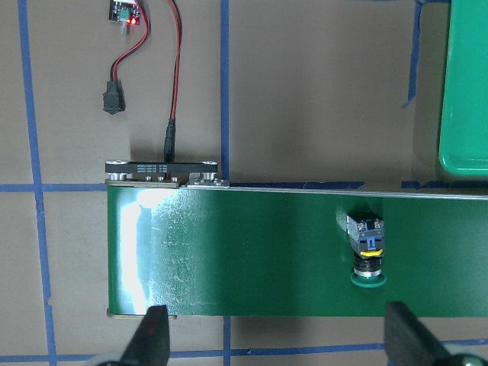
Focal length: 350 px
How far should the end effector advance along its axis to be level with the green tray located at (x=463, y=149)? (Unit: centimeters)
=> 32.5
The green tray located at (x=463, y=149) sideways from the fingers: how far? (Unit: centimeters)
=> right 27.6
